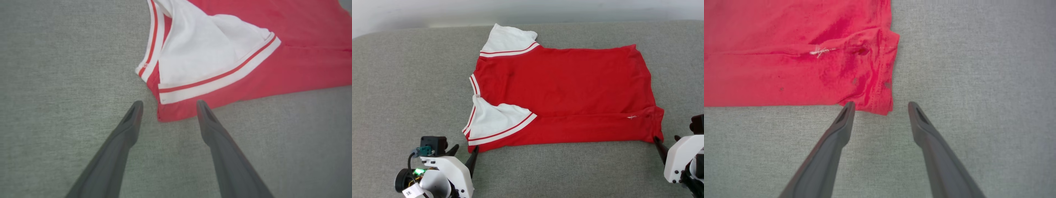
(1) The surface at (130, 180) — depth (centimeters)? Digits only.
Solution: 12.1
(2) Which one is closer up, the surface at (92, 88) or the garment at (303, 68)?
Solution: surface at (92, 88)
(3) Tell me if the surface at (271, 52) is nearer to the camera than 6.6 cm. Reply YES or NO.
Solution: NO.
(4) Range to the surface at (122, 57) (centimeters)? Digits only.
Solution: 14.0
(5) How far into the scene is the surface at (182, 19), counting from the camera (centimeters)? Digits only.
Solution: 13.1
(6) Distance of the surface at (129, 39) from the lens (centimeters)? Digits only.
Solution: 14.6
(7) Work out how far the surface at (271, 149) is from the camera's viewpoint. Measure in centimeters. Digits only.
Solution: 14.7
